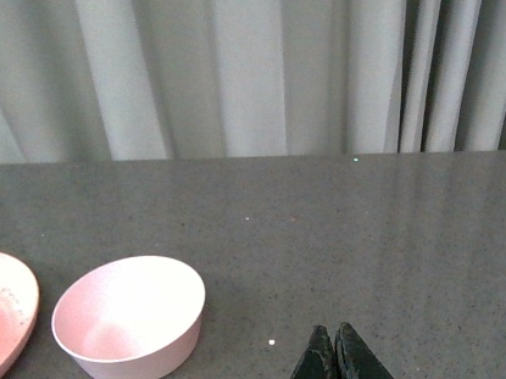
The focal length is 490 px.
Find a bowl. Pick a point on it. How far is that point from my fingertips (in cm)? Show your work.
Where the fingertips would meet: pixel (332, 338), depth ≈ 10.0 cm
Bowl: pixel (127, 321), depth ≈ 42.4 cm
Ahead = object depth − fingertip depth = 42.4 − 10.0 = 32.4 cm
Right of the fingertips ≈ -15.4 cm
Down from the fingertips ≈ 5.8 cm
Total distance = √(ahead² + right² + down²) = √(32.4² + (-15.4)² + 5.8²) = 36.3 cm
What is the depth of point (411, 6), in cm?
59.4
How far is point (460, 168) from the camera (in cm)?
68.9
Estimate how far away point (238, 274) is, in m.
0.484
